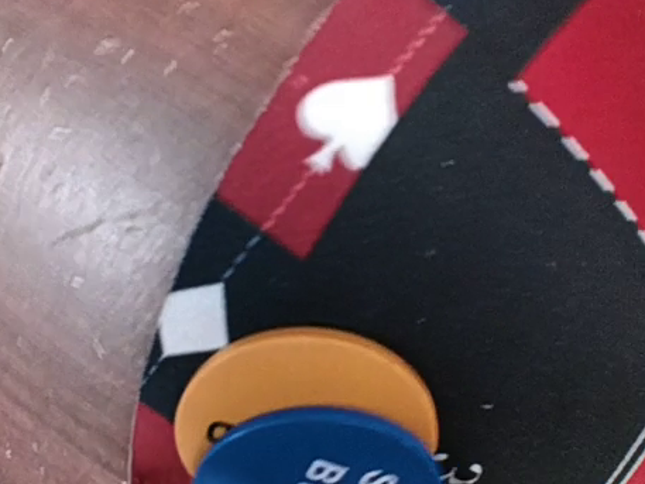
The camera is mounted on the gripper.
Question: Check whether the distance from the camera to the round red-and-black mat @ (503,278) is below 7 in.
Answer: yep

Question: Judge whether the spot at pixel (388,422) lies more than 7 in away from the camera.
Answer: nope

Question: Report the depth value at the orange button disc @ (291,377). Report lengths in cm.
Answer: 7.5 cm

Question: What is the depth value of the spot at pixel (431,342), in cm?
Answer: 7.8 cm

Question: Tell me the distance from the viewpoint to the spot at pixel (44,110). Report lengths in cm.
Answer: 6.9 cm

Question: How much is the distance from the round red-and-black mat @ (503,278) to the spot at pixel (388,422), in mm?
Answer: 30 mm

